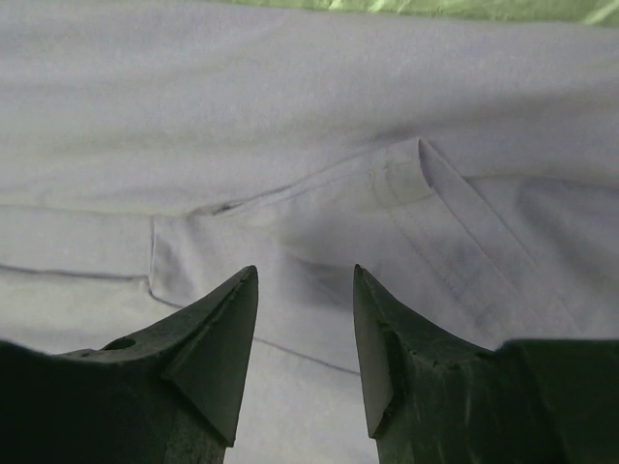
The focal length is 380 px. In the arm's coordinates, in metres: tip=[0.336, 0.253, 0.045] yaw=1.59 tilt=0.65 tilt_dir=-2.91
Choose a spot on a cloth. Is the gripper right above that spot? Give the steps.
Cloth: pixel (188, 144)
Going straight down, the gripper lands at: (316, 254)
Error right in the image: about -0.058 m
Error up in the image: about 0.050 m
Image right, in the arm's axes = (cos(yaw), sin(yaw)) = (cos(1.59), sin(1.59)) = (-0.019, 1.000)
Image up, in the arm's axes = (-sin(yaw), cos(yaw)) = (-1.000, -0.019)
Move = error right * image right + error up * image up = -0.058 * (-0.019, 1.000) + 0.050 * (-1.000, -0.019) = (-0.049, -0.059) m
Goal = tip + move = (0.336, 0.253) + (-0.049, -0.059) = (0.287, 0.194) m
Length of the move = sqrt((-0.049)^2 + (-0.059)^2) = 0.077 m
Lined up (within 0.02 m)? 0.077 >= 0.02, so no
